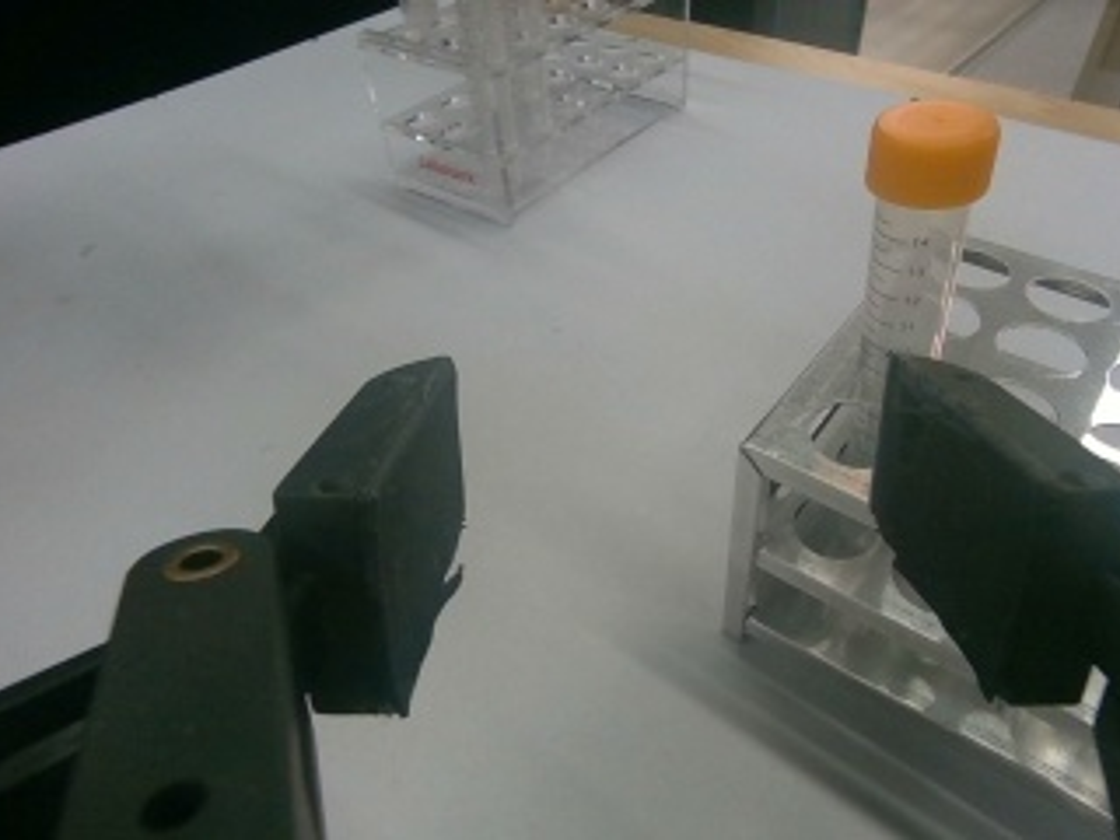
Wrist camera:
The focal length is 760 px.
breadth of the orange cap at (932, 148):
2 cm
